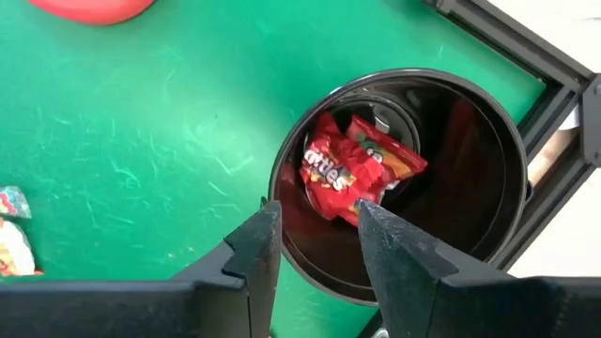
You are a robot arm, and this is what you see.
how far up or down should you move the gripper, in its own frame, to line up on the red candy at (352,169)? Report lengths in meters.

0.029 down

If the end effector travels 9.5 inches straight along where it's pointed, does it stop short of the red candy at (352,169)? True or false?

False

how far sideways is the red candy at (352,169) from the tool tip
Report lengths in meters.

0.030 to the right

